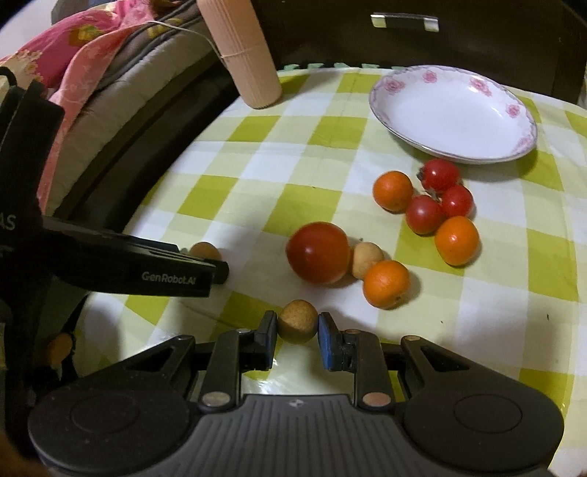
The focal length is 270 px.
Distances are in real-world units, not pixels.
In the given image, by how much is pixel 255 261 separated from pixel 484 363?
0.615 feet

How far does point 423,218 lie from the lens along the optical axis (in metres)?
0.180

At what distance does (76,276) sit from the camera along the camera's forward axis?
0.275ft

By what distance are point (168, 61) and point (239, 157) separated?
0.635ft

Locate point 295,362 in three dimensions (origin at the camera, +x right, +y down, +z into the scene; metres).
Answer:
(0.000, 0.071, 0.172)

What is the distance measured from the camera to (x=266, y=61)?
0.918 ft

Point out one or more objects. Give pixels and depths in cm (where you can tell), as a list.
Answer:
- pink blanket [73, 73]
- big red tomato [317, 253]: 17.1 cm
- white flowered plate [514, 110]
- small brown longan [297, 320]: 13.5 cm

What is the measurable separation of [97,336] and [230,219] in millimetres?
188

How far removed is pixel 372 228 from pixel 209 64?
0.373m

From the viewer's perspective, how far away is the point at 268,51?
10.76 inches

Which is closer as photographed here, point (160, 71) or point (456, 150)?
point (456, 150)

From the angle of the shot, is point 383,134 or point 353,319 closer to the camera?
point 353,319

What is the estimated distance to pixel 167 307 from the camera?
21.7 centimetres

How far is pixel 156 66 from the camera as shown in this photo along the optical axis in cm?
26.5

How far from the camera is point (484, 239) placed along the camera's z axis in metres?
0.174

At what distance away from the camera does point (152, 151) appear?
30.8 cm

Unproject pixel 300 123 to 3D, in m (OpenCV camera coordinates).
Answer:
(0.006, -0.155, 0.296)
